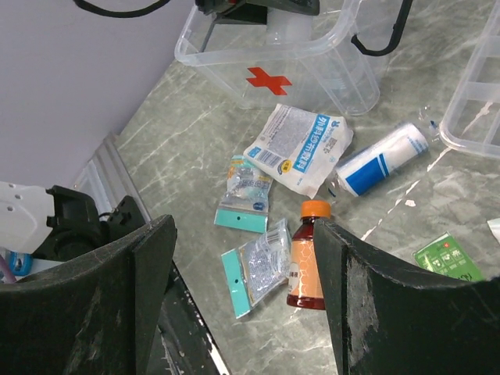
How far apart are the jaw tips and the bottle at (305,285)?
5.7 inches.

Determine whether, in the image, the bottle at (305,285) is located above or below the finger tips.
Below.

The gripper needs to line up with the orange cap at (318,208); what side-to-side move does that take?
Right by 2.5 inches.

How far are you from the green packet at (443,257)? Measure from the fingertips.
6.9 inches.

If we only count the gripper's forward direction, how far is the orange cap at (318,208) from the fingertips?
3.4 inches.

